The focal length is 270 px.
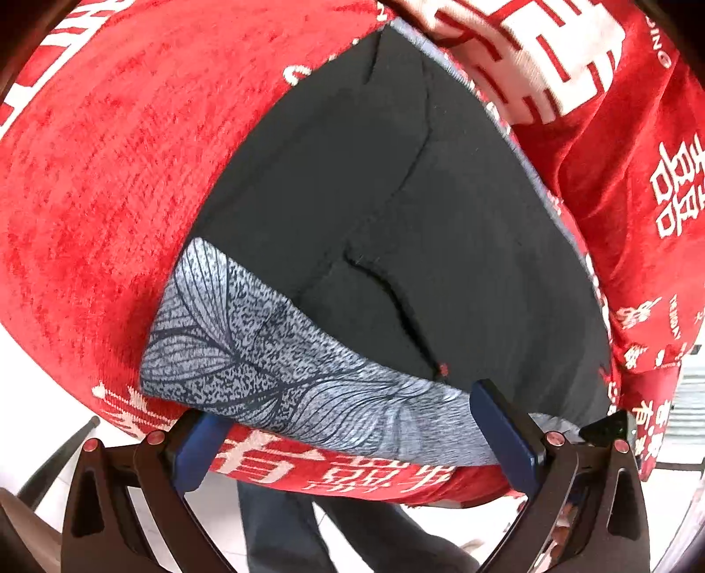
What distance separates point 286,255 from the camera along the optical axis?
95mm

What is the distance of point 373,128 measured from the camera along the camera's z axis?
0.399 feet

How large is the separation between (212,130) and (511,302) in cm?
21.2

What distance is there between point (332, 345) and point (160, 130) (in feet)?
0.426

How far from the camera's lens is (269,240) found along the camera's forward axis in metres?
0.092

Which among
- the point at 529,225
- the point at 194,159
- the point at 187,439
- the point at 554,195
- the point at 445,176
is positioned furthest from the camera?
the point at 554,195

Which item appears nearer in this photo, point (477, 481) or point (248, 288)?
point (248, 288)

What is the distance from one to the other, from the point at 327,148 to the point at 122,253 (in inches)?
4.05

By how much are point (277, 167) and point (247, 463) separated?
0.148 metres

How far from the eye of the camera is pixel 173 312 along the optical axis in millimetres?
71

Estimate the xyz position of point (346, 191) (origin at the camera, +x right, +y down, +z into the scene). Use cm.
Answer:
(-0.3, -4.5, 10.9)

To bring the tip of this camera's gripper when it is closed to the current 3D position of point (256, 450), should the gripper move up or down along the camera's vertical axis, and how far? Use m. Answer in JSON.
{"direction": "down", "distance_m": 0.044}

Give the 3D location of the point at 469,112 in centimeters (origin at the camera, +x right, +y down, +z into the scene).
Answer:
(10.6, -17.1, 19.1)

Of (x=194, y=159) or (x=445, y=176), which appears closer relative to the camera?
(x=194, y=159)

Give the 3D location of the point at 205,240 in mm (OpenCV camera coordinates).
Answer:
(-50, -19, 80)

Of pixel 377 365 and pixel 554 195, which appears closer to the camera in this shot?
pixel 377 365

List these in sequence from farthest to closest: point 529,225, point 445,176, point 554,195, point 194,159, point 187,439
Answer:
point 554,195
point 529,225
point 445,176
point 194,159
point 187,439

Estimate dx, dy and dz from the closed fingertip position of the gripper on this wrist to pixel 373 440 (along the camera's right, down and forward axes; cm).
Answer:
(0.9, 3.0, -2.0)

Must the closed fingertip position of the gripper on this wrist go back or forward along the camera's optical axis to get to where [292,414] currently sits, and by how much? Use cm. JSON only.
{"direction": "back", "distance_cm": 4.0}

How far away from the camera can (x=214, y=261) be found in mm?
80

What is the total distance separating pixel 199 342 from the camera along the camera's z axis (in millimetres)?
76

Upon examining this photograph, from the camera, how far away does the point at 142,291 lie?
0.296 feet

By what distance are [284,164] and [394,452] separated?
0.139 metres

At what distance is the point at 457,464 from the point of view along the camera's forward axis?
152 mm

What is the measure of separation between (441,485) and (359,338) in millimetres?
188

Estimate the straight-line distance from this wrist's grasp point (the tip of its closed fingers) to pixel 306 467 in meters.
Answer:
0.068

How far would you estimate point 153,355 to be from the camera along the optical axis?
2.56 inches
